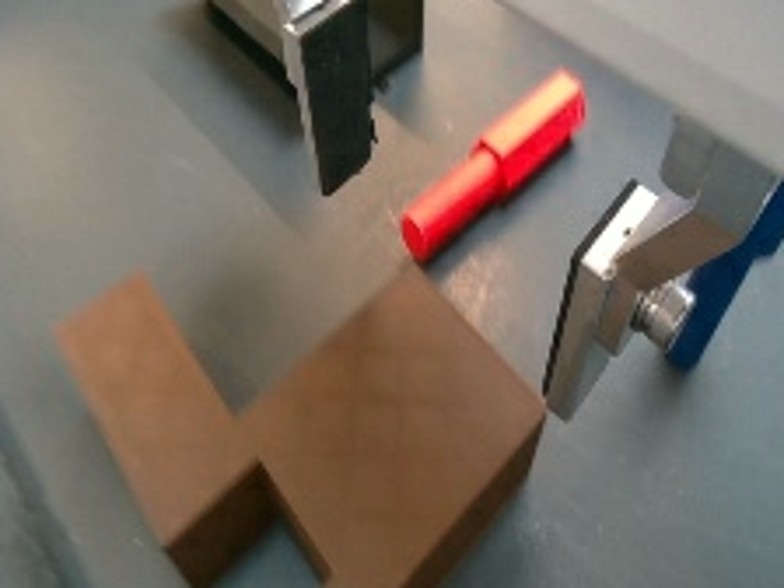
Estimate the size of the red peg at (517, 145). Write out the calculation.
Physical span ~ 10.0 cm
Opposite edges: (411, 248), (580, 86)
Span in the image = sqrt((580 - 411)**2 + (248 - 86)**2) = 234 px
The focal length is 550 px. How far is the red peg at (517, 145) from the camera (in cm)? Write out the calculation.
Distance from the camera = focal length * physical span / span in the image = 550 * 10.0 / 234 = 23.5 cm
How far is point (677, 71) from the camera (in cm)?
6.6
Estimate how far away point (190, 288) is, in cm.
22.0
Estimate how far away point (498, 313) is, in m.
0.22
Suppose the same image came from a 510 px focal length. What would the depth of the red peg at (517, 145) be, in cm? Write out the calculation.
Distance from the camera = focal length * physical span / span in the image = 510 * 10.0 / 234 = 21.8 cm
